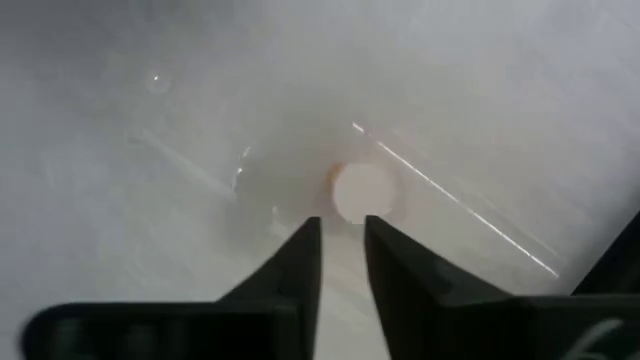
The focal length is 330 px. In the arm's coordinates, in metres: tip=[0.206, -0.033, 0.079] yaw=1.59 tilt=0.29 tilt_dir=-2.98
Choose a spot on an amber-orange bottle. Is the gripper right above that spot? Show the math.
Amber-orange bottle: at (365, 193)
Going straight down, the gripper lands at: (345, 217)
Offset right in the picture ≈ 0.008 m
Offset up in the picture ≈ 0.011 m
Picture right, in the arm's axes = (cos(yaw), sin(yaw)) = (cos(1.59), sin(1.59)) = (-0.019, 1.000)
Picture up, in the arm's axes = (-sin(yaw), cos(yaw)) = (-1.000, -0.019)
Move = offset right × picture right + offset up × picture up = 0.008 × (-0.019, 1.000) + 0.011 × (-1.000, -0.019) = (-0.011, 0.008) m
Goal = tip + move = (0.206, -0.033) + (-0.011, 0.008) = (0.195, -0.025) m
Length of the move = √((-0.011)² + 0.008²) = 0.014 m
Lined up (within 0.02 m)? 0.014 < 0.02, so yes
